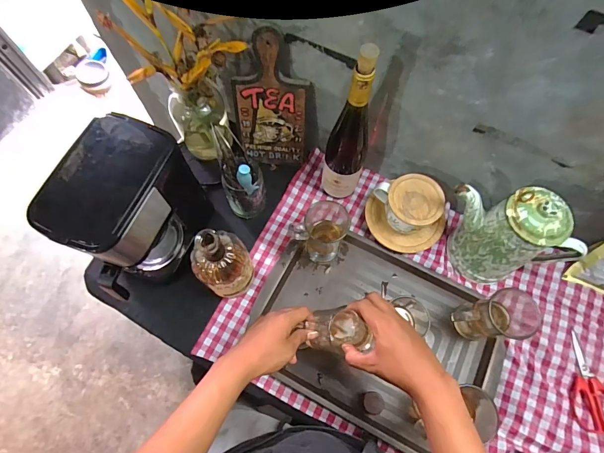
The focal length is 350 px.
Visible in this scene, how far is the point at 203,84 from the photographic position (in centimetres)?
58.6

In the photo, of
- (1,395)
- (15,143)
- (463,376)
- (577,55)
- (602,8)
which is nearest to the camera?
(602,8)

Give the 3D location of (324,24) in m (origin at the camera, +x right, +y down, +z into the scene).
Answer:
(0.032, -0.292, 0.509)

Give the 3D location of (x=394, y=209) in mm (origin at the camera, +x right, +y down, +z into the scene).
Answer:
(162, -30, 619)

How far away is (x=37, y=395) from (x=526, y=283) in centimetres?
148.8

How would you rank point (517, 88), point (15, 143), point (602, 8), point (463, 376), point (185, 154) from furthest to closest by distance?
1. point (15, 143)
2. point (185, 154)
3. point (463, 376)
4. point (517, 88)
5. point (602, 8)

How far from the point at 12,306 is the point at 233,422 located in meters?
1.181

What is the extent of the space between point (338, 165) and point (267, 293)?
271mm

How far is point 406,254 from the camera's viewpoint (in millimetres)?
698

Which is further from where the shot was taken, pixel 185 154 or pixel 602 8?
pixel 185 154

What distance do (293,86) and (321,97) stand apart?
0.183 ft

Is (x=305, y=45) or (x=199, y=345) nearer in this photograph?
(x=305, y=45)

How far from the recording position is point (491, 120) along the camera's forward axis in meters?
0.508

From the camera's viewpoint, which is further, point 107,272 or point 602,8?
point 107,272

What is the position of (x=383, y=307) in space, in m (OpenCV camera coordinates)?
(0.108, 0.108, 0.468)

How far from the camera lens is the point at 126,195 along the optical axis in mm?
479

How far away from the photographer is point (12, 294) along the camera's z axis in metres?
1.307

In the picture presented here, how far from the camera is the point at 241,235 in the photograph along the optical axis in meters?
0.716

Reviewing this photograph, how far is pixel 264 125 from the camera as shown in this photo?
684 mm

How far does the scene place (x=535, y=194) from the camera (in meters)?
0.525

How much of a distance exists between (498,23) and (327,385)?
578mm

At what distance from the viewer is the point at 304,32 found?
1.744ft

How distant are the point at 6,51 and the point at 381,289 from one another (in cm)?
169.2
